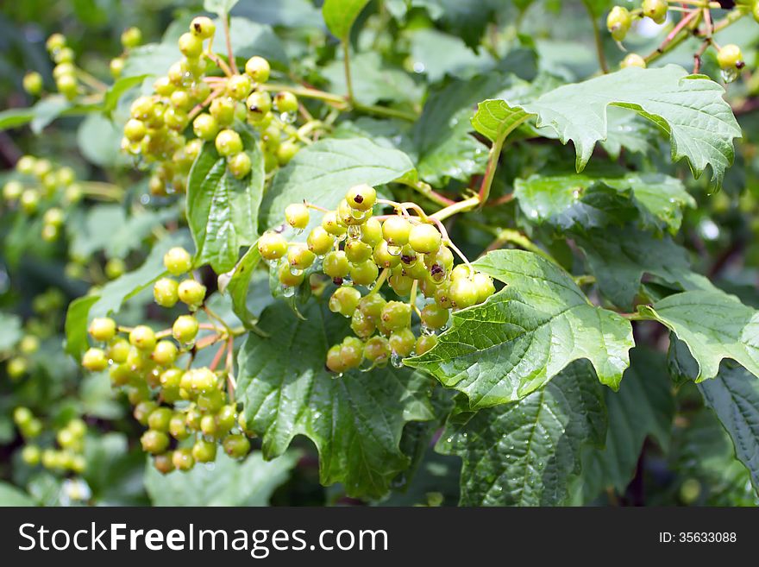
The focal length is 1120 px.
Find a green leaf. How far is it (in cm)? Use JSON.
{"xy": [641, 96], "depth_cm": 32.6}
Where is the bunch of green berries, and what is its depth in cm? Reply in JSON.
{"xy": [373, 267], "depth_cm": 32.0}
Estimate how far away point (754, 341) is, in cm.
32.3
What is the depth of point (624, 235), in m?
0.39
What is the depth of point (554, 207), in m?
0.36
